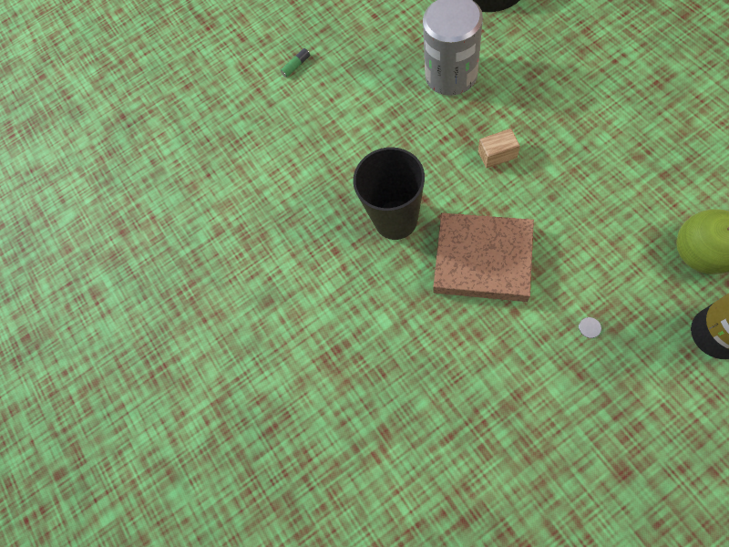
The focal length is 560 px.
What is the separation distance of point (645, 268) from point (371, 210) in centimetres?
33.5

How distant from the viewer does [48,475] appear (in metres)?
0.669

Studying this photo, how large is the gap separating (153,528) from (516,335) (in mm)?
471

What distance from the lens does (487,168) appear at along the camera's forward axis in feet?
2.406

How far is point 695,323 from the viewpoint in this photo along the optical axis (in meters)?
0.621

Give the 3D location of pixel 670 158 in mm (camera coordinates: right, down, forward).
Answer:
(388, -146, 706)

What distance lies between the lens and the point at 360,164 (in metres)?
0.637

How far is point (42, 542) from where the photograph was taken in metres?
0.643

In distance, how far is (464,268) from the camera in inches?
26.21

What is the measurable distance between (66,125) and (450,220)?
61.0 centimetres

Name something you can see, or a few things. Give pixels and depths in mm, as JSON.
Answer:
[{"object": "coin", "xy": [590, 327], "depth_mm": 644}, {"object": "block", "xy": [498, 148], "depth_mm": 708}, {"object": "battery", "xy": [294, 62], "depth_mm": 822}, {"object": "cup", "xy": [391, 189], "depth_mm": 708}]

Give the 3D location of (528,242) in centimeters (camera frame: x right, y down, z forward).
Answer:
(19.6, -3.8, 66.7)

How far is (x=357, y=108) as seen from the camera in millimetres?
795

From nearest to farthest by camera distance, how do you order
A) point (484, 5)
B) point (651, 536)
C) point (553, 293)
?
point (651, 536), point (553, 293), point (484, 5)

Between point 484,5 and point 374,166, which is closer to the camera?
point 374,166

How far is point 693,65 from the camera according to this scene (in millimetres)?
748

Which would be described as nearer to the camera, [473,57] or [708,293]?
[708,293]

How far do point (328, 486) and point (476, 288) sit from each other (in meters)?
0.282
